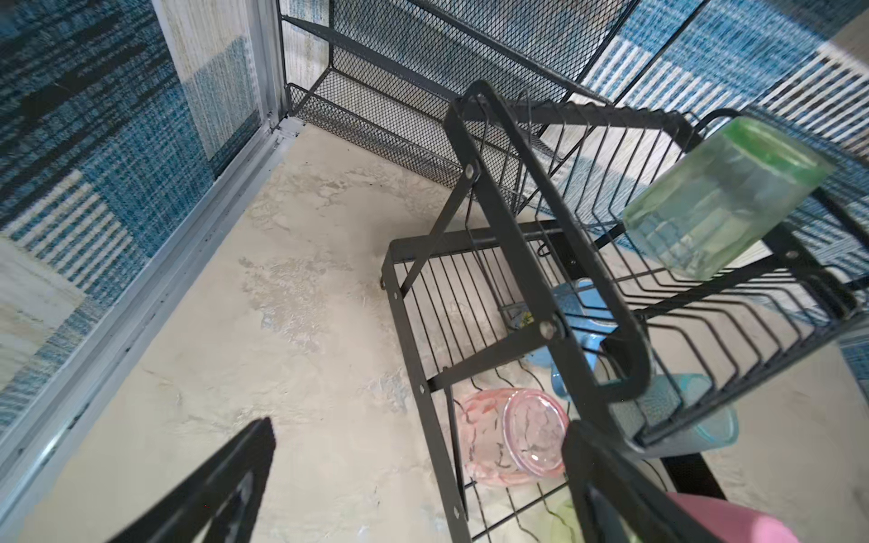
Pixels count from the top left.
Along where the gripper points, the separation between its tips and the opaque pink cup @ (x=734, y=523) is three inches.
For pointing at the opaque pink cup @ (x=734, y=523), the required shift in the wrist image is down.
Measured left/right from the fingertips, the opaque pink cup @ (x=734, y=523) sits eleven inches to the right.
